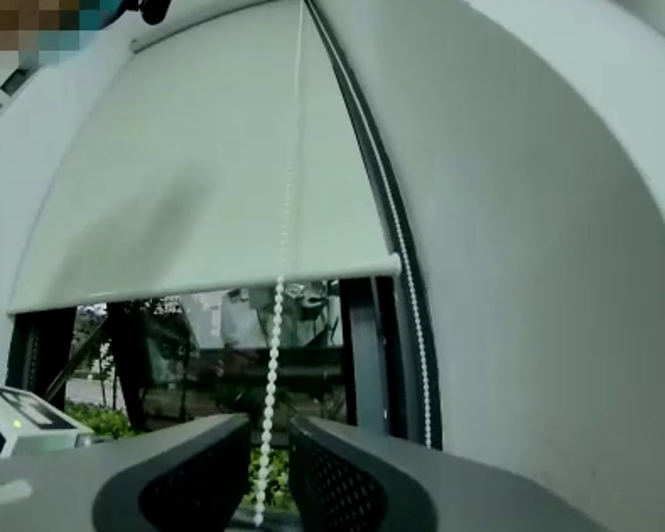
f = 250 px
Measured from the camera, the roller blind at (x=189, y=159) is 373 mm away.
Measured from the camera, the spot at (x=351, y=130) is 377 mm away.
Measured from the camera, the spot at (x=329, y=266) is 285 mm away.
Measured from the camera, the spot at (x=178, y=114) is 440 mm away.
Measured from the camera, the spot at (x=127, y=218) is 331 mm away.
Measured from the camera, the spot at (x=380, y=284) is 324 mm away.
